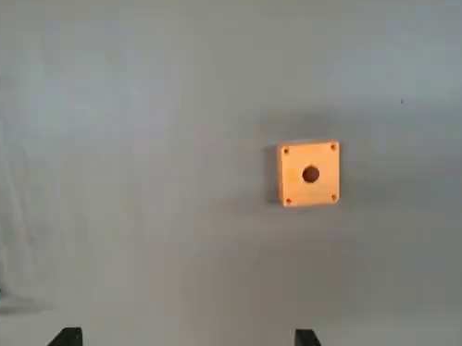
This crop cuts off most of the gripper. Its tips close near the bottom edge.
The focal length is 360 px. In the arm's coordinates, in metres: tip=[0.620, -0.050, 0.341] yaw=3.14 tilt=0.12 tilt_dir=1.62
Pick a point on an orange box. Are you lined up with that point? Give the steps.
Orange box: pixel (307, 166)
Spot straight below the gripper: (206, 193)
Gap right in the picture ~ 0.128 m
Gap up in the picture ~ 0.039 m
Picture right, in the arm's axes = (cos(yaw), sin(yaw)) = (cos(3.14), sin(3.14)) = (-1.000, 0.002)
Picture up, in the arm's axes = (-sin(yaw), cos(yaw)) = (-0.002, -1.000)
Move = gap right * picture right + gap up * picture up = 0.128 * (-1.000, 0.002) + 0.039 * (-0.002, -1.000) = (-0.128, -0.039) m
New position = tip + move = (0.620, -0.050) + (-0.128, -0.039) = (0.492, -0.089) m
Length of the move = sqrt((-0.128)**2 + (-0.039)**2) = 0.134 m
Lined up (within 0.02 m)? 0.134 >= 0.02, so no
